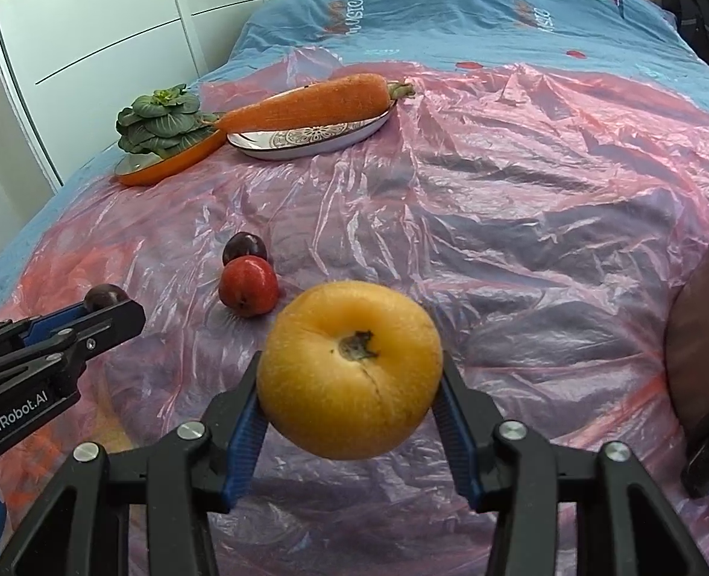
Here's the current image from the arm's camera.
Operator: distance camera the yellow-orange round fruit at x=350, y=369
Round it. Write numbers in words.
Robot: nine centimetres
Operator: Pixel x=542, y=336 or pixel x=605, y=190, farther from camera?
Robot: pixel x=605, y=190
Operator: From the camera's point of view, is pixel x=488, y=384 or pixel x=530, y=453 farther away?
Robot: pixel x=488, y=384
Operator: Camera-to-pixel x=452, y=320 range? Round it. Write numbers in words.
Robot: seventeen centimetres
Operator: What's the range from the camera to pixel x=357, y=93? Round it. Write numbers in words.
Robot: thirty-three centimetres
Operator: Give me the direct distance from the yellow-orange round fruit at x=350, y=369 to pixel x=61, y=454. Round it. Write numbers in words.
Robot: twenty centimetres
